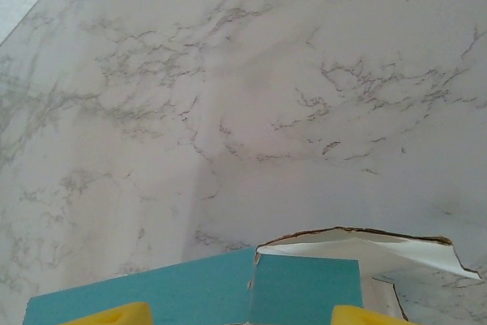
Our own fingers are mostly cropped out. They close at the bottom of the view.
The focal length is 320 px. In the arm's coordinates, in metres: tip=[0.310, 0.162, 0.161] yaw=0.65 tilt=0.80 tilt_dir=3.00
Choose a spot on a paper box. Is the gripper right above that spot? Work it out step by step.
Paper box: pixel (248, 312)
Spot straight below the gripper: (301, 297)
Error right in the picture: about -0.017 m
Error up in the picture: about -0.006 m
Picture right, in the arm's axes = (cos(yaw), sin(yaw)) = (cos(0.65), sin(0.65)) = (0.796, 0.605)
Picture up, in the arm's axes = (-sin(yaw), cos(yaw)) = (-0.605, 0.796)
Move = error right * picture right + error up * picture up = -0.017 * (0.796, 0.605) + (-0.006) * (-0.605, 0.796) = (-0.010, -0.015) m
Target = tip + move = (0.310, 0.162) + (-0.010, -0.015) = (0.300, 0.147) m
Distance to move = sqrt((-0.010)^2 + (-0.015)^2) = 0.018 m
Lined up (within 0.02 m)? 0.018 < 0.02, so yes
